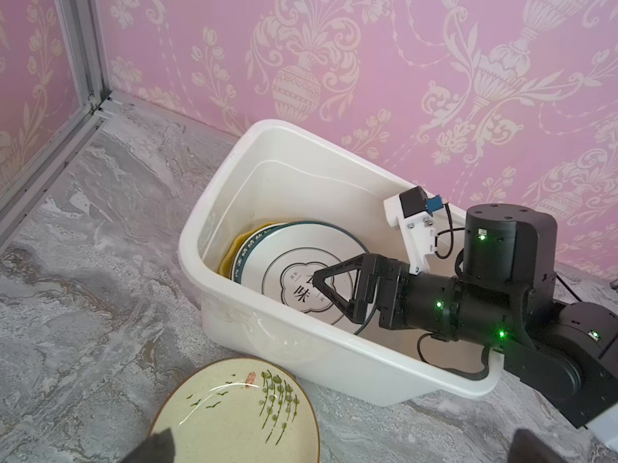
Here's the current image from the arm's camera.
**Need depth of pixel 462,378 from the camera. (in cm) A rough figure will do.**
31cm

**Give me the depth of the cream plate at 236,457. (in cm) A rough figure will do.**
37cm

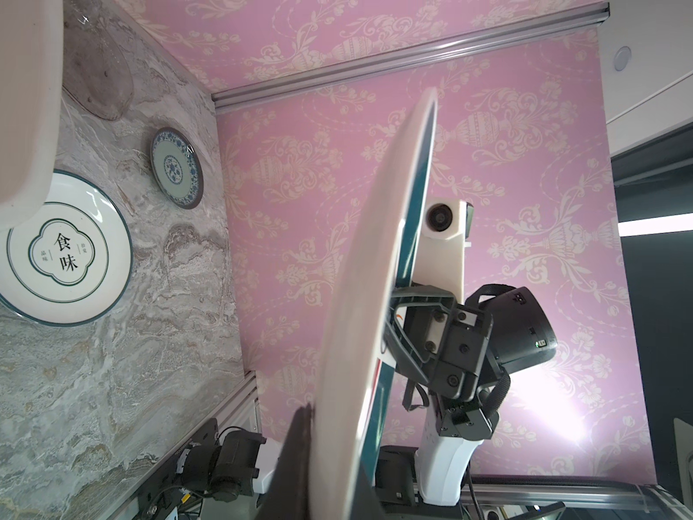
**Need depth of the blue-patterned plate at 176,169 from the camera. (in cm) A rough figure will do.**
56cm

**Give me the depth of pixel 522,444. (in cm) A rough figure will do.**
76cm

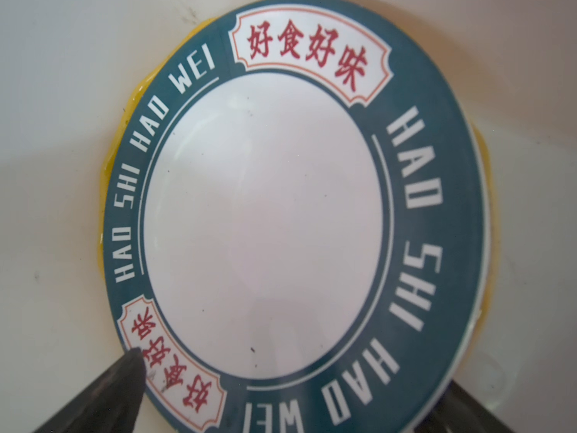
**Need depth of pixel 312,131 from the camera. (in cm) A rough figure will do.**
11cm

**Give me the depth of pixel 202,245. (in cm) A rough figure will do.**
13cm

